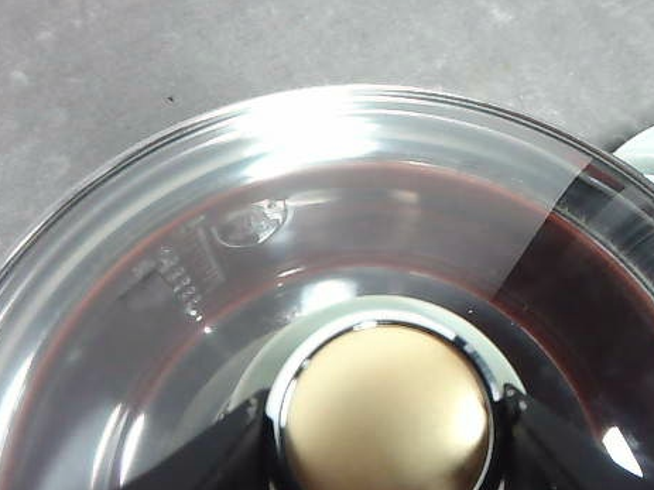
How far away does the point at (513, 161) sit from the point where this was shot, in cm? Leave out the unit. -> 20.8
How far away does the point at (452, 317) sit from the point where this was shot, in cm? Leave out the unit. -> 13.3
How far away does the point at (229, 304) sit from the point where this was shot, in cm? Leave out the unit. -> 22.1
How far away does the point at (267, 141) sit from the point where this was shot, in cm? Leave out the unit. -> 21.0
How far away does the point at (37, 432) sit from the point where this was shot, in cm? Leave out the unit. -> 19.2
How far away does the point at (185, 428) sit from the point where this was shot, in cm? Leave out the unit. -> 21.9
